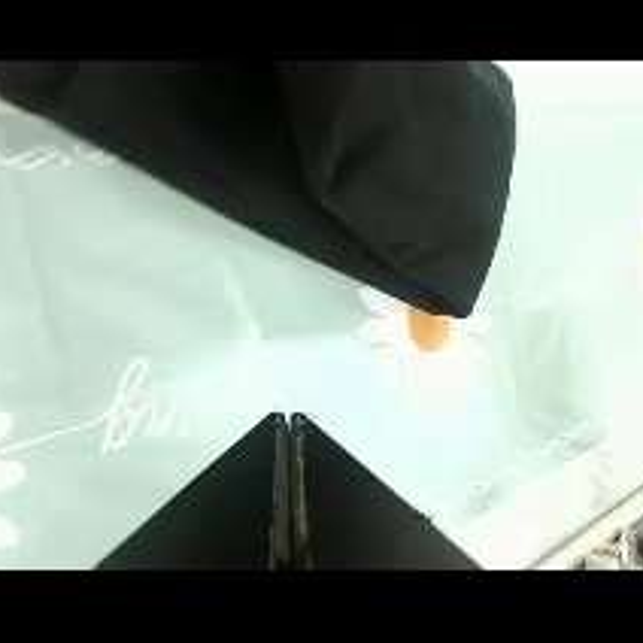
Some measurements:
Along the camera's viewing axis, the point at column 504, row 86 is 461 millimeters out.
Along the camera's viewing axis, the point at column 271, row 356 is 373 millimeters out.
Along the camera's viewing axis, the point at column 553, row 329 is 536 millimeters out.
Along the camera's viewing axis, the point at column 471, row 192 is 431 millimeters out.
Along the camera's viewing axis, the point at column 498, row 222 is 455 millimeters out.
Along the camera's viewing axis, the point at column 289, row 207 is 383 millimeters out.
